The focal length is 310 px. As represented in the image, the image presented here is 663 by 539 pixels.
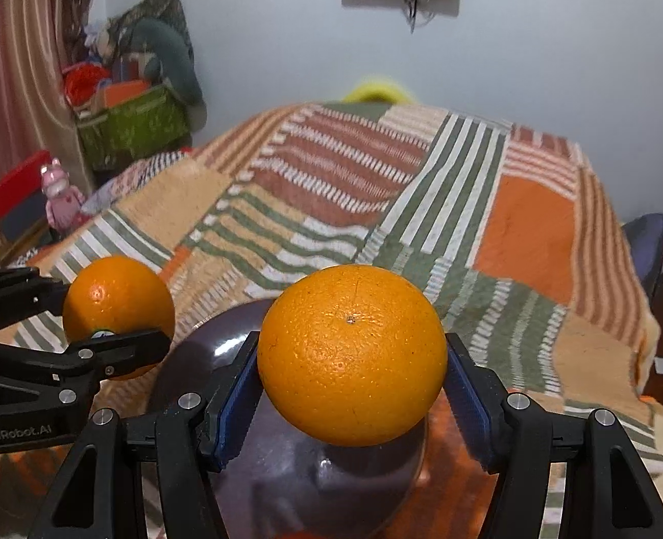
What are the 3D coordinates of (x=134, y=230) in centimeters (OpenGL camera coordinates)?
(-23.6, 4.4, -32.3)

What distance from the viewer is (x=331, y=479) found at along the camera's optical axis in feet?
0.54

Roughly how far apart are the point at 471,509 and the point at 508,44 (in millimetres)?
1177

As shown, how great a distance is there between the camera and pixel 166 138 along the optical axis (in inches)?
49.86

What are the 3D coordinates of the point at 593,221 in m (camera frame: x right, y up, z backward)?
(0.347, 0.062, -0.309)

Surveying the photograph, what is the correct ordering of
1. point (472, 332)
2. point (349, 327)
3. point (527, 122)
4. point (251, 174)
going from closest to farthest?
point (349, 327) < point (472, 332) < point (251, 174) < point (527, 122)

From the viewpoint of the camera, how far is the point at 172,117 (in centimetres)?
124.6

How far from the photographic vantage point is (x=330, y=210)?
341 mm

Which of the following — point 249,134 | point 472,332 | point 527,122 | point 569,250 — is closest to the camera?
point 472,332

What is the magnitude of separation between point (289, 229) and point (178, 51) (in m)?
1.32

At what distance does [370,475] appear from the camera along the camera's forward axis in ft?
0.53

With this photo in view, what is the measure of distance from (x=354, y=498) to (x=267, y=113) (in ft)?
1.56

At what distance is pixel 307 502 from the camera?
0.15m

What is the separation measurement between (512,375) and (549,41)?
110.3 cm

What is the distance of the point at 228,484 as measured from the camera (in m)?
0.16

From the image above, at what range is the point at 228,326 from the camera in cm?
23.6

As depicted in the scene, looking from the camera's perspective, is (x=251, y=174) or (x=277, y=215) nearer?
(x=277, y=215)

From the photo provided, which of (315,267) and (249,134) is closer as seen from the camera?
(315,267)

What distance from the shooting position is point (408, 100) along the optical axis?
1009 mm

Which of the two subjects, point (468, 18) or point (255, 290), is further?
point (468, 18)

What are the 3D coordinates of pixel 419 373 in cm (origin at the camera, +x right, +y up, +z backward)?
(2.5, -3.0, -8.4)

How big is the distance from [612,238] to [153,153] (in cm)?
160.5
